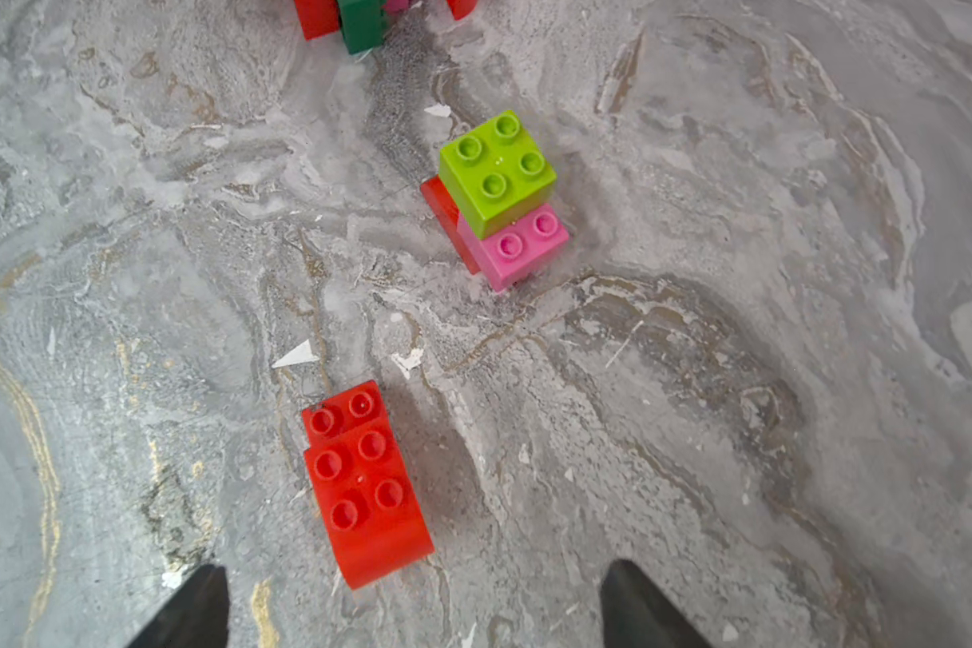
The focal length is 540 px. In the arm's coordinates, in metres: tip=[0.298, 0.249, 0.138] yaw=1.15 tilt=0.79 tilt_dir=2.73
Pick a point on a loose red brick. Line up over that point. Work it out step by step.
Loose red brick: pixel (364, 480)
Going straight down, the gripper lands at: (425, 541)
Gap right in the picture ~ -0.021 m
Gap up in the picture ~ 0.018 m
Picture right, in the arm's axes = (cos(yaw), sin(yaw)) = (cos(1.15), sin(1.15)) = (0.408, 0.913)
Picture up, in the arm's axes = (-sin(yaw), cos(yaw)) = (-0.913, 0.408)
Move = gap right * picture right + gap up * picture up = -0.021 * (0.408, 0.913) + 0.018 * (-0.913, 0.408) = (-0.025, -0.012) m
Target = tip + move = (0.298, 0.249) + (-0.025, -0.012) = (0.273, 0.237) m
Length of the move = sqrt((-0.025)**2 + (-0.012)**2) = 0.028 m
Already lined up (within 0.02 m)? 0.028 >= 0.02, so no
